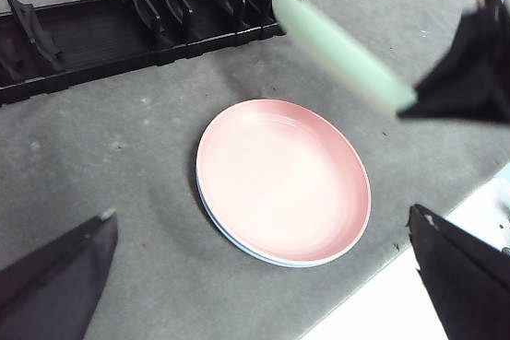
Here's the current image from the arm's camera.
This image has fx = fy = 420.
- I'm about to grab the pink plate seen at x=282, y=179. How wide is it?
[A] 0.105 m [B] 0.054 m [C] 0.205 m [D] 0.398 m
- C
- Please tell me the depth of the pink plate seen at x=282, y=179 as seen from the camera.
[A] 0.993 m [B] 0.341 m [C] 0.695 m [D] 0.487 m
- D
